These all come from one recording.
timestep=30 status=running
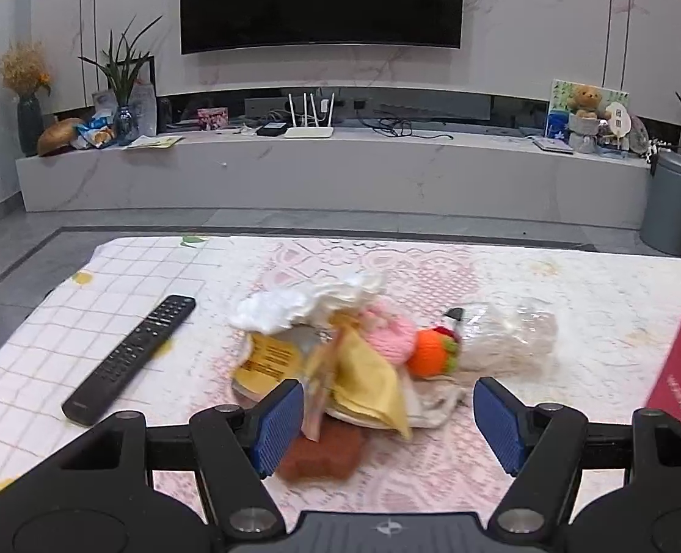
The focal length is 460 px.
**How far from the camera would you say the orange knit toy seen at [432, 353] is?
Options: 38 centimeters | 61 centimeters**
38 centimeters

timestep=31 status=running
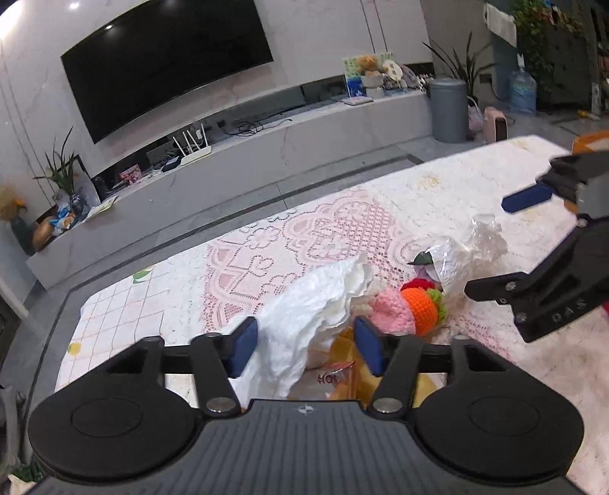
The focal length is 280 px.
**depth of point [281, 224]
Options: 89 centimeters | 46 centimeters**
46 centimeters

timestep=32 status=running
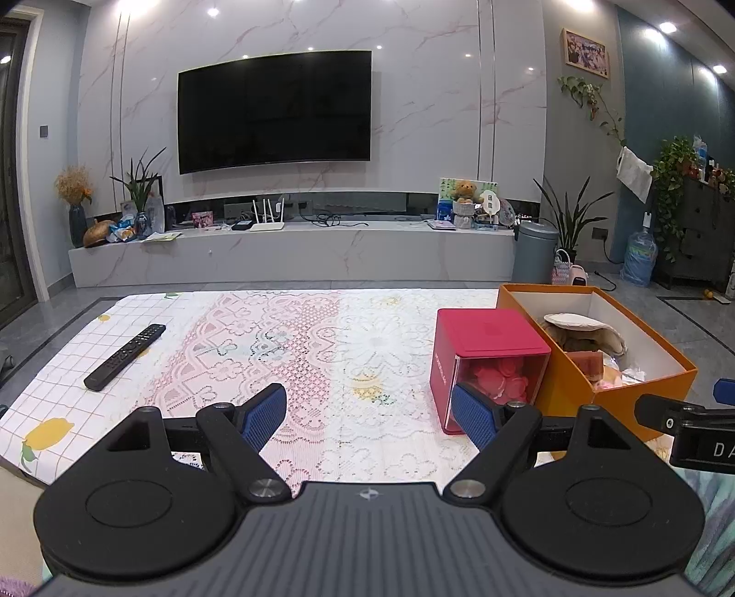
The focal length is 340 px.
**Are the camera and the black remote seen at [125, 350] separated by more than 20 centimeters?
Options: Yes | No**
Yes

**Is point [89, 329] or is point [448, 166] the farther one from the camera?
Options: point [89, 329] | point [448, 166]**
point [448, 166]

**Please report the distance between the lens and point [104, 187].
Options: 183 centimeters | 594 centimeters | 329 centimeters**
183 centimeters

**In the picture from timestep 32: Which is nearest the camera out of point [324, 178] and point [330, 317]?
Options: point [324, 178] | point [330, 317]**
point [330, 317]

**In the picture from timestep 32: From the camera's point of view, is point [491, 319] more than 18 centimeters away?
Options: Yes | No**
Yes

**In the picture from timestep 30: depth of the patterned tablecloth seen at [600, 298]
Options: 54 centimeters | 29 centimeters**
54 centimeters

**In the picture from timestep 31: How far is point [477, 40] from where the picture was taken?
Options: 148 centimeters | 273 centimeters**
148 centimeters

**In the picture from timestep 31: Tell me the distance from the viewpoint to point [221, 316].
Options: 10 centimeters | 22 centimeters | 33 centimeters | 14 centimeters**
33 centimeters

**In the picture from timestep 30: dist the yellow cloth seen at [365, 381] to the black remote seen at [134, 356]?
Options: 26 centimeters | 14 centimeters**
26 centimeters

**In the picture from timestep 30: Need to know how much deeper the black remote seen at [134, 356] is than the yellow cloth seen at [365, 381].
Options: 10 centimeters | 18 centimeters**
10 centimeters

